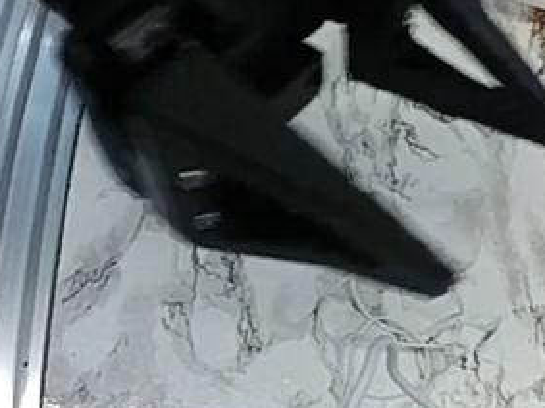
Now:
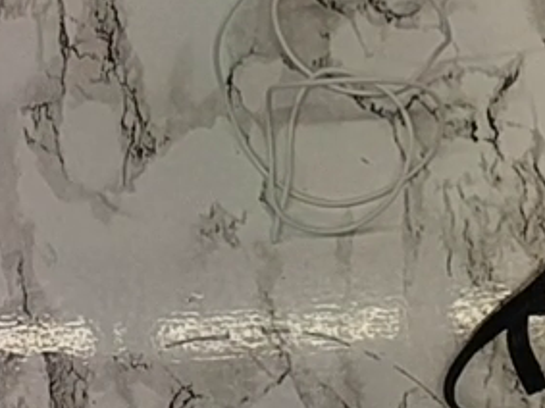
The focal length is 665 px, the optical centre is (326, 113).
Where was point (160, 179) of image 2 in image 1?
[264, 368]
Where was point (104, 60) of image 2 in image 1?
[227, 281]
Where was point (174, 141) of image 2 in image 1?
[275, 345]
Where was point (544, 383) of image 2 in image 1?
out of view
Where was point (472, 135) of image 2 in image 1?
[463, 365]
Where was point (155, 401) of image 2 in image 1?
out of view
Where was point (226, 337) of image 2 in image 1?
out of view
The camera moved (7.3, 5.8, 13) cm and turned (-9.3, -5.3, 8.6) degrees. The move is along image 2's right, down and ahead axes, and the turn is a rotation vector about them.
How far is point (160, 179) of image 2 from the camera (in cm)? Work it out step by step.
Same point in image 1: (264, 368)
Lens distortion: too large to triangulate
Depth by eye ≈ 22.5 cm
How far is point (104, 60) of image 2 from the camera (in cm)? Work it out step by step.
Same point in image 1: (227, 281)
Lens distortion: too large to triangulate
Depth by eye ≈ 24.2 cm
